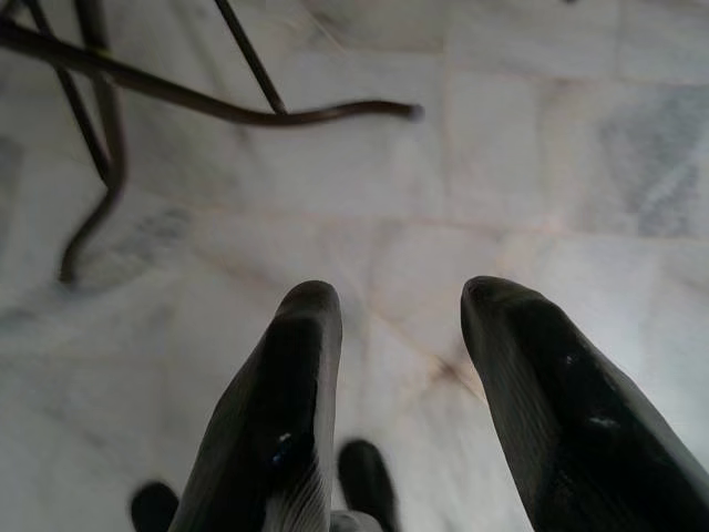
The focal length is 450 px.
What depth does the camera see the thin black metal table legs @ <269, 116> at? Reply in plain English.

Looking through the camera, the thin black metal table legs @ <269, 116> is about 63.3 cm away.

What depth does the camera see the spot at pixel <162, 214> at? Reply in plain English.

Looking through the camera, the spot at pixel <162, 214> is about 80.7 cm away.

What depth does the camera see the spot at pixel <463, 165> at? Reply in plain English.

Looking through the camera, the spot at pixel <463, 165> is about 73.6 cm away.

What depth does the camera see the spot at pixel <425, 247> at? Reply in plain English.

Looking through the camera, the spot at pixel <425, 247> is about 69.5 cm away.

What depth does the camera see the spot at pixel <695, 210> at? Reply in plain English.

Looking through the camera, the spot at pixel <695, 210> is about 66.6 cm away.

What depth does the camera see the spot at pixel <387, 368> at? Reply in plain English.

Looking through the camera, the spot at pixel <387, 368> is about 66.1 cm away.

